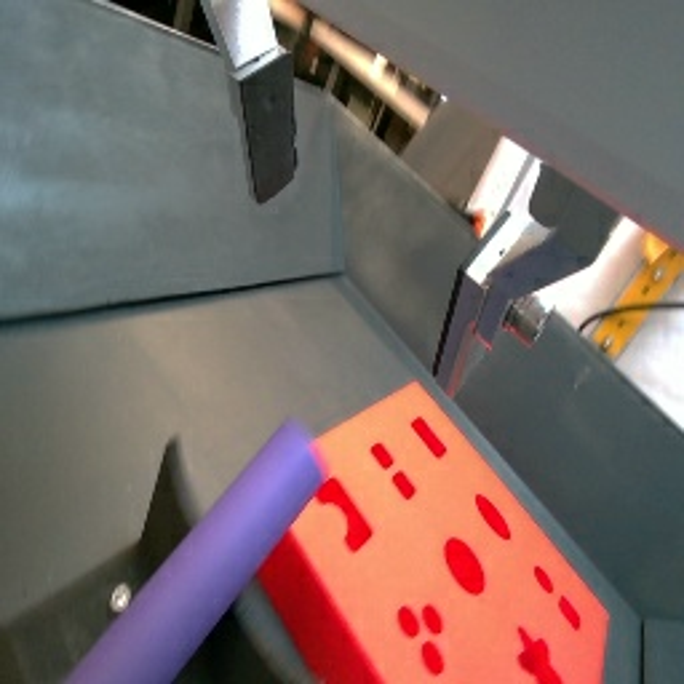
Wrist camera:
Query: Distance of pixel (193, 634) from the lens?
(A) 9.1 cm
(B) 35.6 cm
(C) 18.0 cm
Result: C
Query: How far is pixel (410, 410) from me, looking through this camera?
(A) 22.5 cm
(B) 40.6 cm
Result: B
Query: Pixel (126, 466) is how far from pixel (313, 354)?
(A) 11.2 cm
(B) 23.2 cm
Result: B
